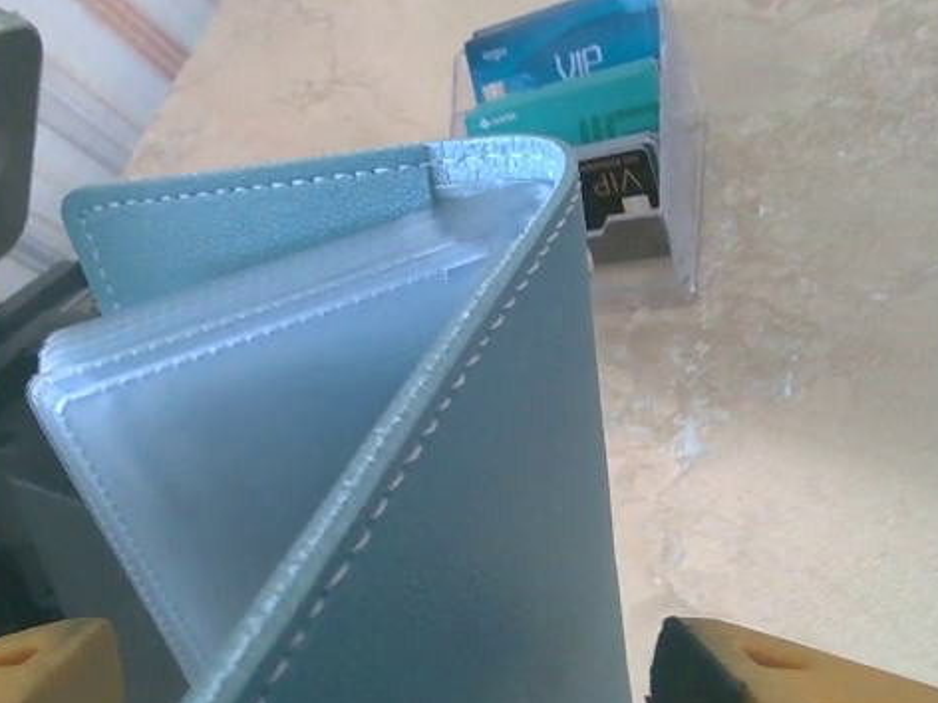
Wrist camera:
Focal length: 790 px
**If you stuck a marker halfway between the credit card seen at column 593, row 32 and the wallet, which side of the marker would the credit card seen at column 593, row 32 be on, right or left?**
right

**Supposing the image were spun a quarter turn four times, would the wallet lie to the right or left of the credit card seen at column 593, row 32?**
left

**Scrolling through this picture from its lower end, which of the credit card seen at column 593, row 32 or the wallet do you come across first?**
the wallet

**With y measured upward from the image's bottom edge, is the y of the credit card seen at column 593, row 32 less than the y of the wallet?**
no

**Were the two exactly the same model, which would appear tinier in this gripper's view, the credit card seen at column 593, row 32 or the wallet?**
the credit card

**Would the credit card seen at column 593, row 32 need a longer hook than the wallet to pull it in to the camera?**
yes

